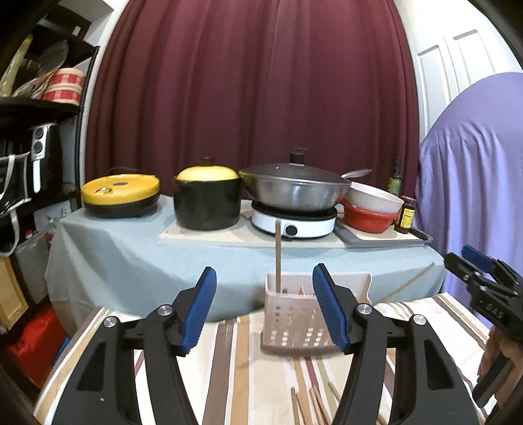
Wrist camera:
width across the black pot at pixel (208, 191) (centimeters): 20.1
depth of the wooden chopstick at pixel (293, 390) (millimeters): 227
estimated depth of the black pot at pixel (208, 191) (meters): 0.513
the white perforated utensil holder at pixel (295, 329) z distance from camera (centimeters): 28.3
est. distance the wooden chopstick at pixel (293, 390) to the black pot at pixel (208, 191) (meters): 0.487
